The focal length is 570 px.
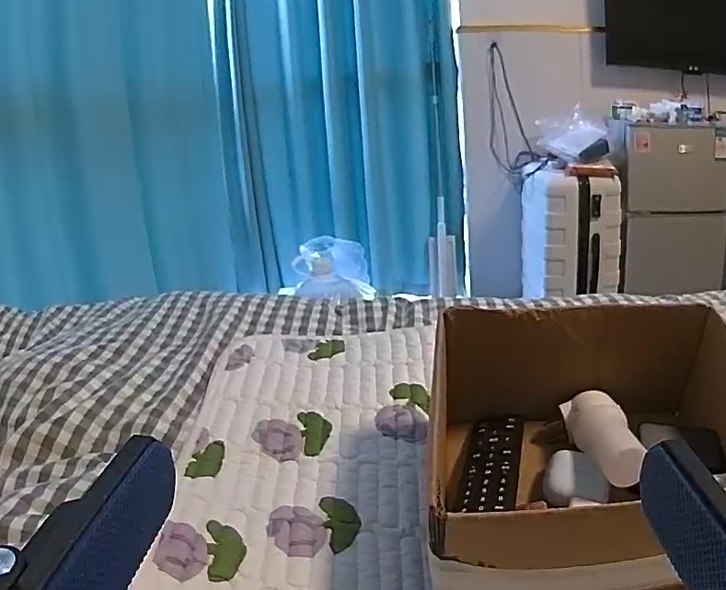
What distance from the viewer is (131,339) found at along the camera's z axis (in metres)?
0.548

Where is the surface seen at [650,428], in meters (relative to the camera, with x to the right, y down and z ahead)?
(0.205, 0.098, 0.363)

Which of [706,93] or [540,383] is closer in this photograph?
[540,383]

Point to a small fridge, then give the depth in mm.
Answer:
(676, 212), 1662 mm

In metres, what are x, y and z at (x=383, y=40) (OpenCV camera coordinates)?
(0.066, -0.983, 2.043)

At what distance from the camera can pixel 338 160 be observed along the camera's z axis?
2223 mm

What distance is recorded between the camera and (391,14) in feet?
6.590

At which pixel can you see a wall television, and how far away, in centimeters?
(686, 17), 169.3 centimeters

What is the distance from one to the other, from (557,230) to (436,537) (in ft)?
5.261

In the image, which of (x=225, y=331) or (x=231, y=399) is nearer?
(x=231, y=399)

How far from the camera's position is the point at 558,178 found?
1.664m

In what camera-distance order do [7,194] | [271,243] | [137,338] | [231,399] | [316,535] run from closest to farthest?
[316,535], [231,399], [137,338], [7,194], [271,243]

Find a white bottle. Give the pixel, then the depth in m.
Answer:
(602, 433), 0.357 m

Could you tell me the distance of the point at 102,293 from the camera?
1346 mm

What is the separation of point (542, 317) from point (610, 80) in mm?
1878

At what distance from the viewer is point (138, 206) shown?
1.501 meters

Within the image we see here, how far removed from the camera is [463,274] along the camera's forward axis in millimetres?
2276

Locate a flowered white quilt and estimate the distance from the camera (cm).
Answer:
(355, 571), 32.4 cm

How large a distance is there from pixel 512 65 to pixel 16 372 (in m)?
1.970

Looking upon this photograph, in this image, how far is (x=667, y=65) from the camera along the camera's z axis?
5.835 ft

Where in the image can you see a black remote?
[489, 464]

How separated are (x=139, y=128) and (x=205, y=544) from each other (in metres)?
1.467

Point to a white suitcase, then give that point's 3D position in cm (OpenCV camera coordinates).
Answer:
(567, 229), at (64.7, -20.7, 171.1)
